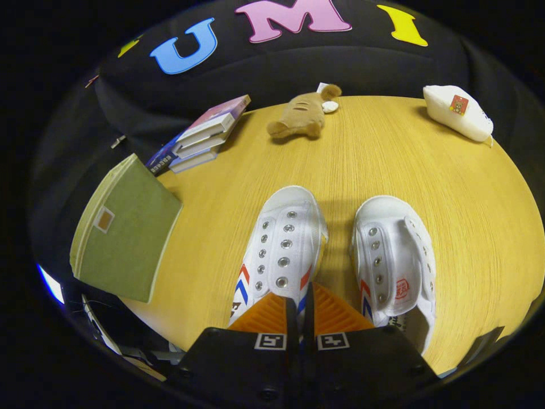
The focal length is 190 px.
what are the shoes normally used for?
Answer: they're worn on the feet for walking around.
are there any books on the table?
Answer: yes, there are
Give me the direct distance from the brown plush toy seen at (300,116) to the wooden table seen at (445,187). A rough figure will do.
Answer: approx. 31 cm
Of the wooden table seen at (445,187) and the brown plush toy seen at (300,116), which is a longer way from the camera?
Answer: the brown plush toy
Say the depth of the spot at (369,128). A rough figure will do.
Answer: approx. 32 cm
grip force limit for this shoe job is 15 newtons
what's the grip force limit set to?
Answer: the grip force limit is 15 newtons.
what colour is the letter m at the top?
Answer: the letter m is pink.
